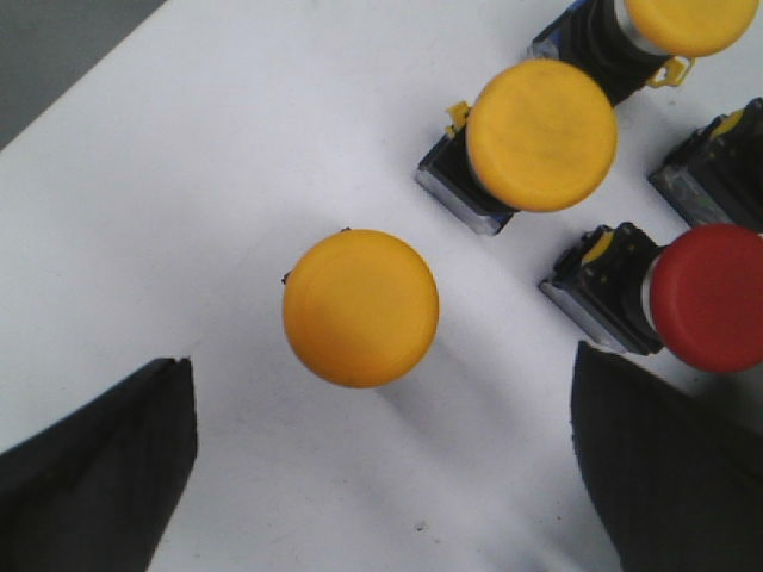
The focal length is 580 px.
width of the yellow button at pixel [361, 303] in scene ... 3.7cm.
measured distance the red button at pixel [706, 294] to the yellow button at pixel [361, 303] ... 8.8cm.
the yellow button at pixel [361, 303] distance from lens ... 13.9cm.
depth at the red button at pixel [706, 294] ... 14.9cm.
